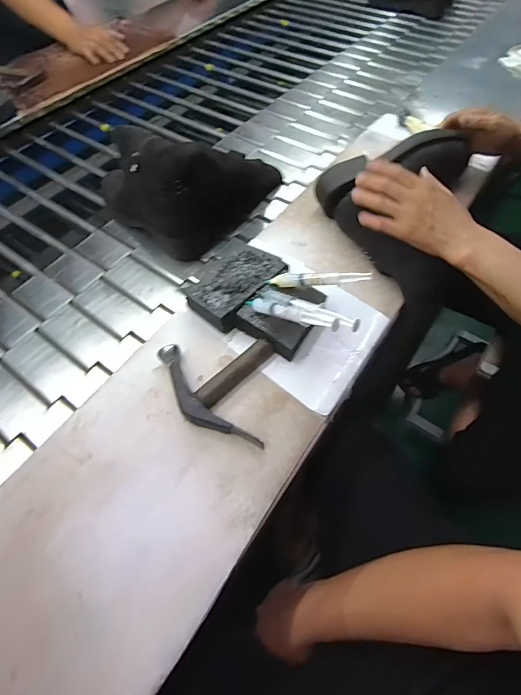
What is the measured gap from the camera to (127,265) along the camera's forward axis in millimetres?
676

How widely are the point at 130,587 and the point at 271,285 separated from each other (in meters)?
0.362

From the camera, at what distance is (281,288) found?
1.673 ft

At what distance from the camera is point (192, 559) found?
395 millimetres

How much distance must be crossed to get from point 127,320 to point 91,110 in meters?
0.699

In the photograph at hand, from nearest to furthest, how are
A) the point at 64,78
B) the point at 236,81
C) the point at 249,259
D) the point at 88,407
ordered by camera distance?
1. the point at 88,407
2. the point at 249,259
3. the point at 64,78
4. the point at 236,81

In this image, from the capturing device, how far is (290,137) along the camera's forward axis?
867mm

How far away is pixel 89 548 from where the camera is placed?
40.1 cm

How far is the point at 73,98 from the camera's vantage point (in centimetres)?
98.2

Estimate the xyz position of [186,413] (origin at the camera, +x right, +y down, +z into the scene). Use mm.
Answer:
(-84, 72, 452)

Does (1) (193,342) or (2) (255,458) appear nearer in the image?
(2) (255,458)

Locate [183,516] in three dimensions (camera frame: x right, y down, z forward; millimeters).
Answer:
(-78, 172, 414)

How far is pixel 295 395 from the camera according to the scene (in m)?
0.471

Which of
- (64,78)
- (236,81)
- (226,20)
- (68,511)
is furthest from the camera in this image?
(226,20)

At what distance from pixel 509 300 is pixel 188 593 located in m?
0.477

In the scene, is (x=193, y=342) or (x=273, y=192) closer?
(x=193, y=342)

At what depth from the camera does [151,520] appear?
16.29 inches

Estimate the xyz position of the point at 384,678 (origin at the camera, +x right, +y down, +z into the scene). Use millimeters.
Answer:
(140, 367, 448)

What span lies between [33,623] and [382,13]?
175.1 cm

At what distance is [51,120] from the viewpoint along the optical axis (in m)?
0.932

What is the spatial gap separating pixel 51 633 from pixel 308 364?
36.1cm

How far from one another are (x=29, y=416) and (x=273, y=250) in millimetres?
411

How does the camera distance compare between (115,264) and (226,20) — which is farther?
(226,20)
